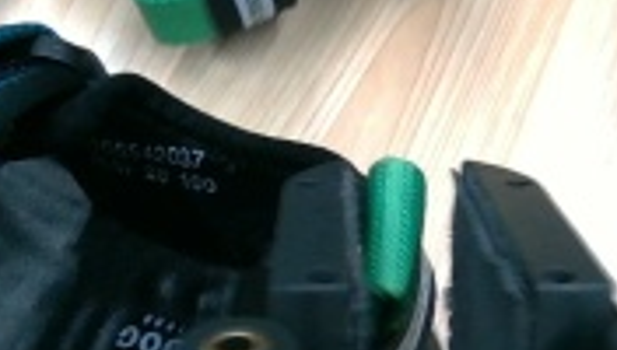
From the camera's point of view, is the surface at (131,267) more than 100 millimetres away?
Yes.
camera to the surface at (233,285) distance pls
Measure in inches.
6.4 inches.
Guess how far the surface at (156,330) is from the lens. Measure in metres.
0.157 metres.
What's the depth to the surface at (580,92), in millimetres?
220 millimetres.
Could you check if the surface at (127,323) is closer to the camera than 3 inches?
No.
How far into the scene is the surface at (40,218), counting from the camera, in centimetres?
16.4 centimetres.
